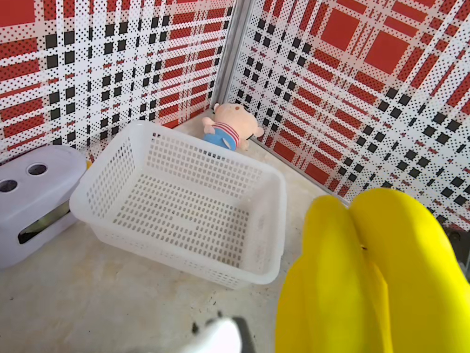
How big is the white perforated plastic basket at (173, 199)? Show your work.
True size ≈ 35.6 cm
Edges: (91, 168), (283, 238)
Size in the image = √((283 - 91)² + (238 - 168)²) = 204 px
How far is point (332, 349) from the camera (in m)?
0.115
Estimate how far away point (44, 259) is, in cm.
52.1
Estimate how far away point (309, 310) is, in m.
0.130
